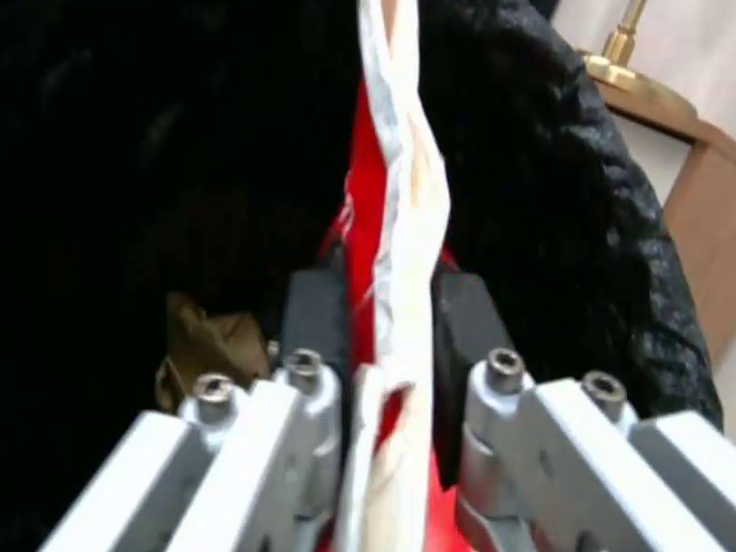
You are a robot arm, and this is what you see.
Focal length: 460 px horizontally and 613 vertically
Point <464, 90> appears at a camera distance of 19.3 cm.
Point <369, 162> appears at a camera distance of 12.0 cm.
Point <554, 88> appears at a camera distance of 17.5 cm.
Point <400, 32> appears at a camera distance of 11.7 cm.
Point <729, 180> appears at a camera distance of 49.8 cm.
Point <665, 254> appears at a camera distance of 15.3 cm.
